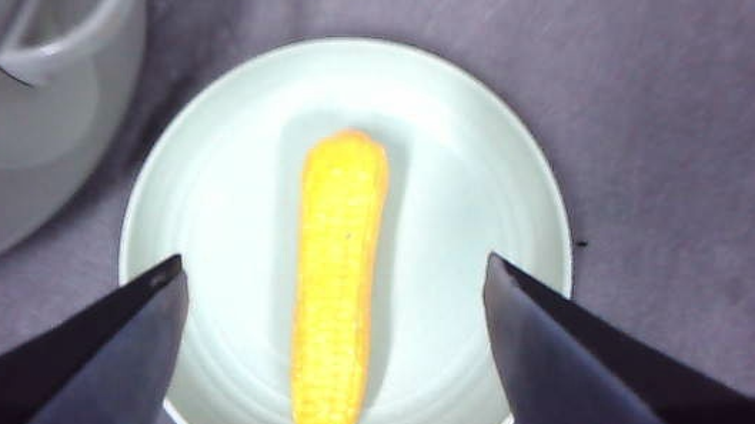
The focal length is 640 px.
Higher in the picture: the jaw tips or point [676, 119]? point [676, 119]
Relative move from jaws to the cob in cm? 0.1 right / 8.0 down / 11.5 forward
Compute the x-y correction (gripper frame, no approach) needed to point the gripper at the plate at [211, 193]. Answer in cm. 6.1 left / 6.4 down
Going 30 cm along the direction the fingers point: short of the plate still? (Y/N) N
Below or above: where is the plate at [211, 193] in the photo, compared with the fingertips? above
